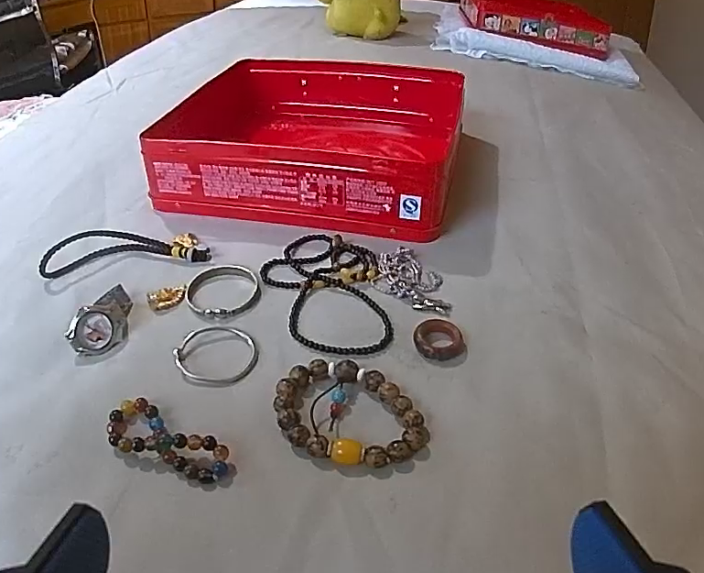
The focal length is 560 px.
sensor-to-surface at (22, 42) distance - 210.7 cm
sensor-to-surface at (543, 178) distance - 51.2 cm
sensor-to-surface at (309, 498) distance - 25.2 cm
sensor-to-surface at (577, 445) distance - 27.6 cm
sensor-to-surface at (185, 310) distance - 36.1 cm
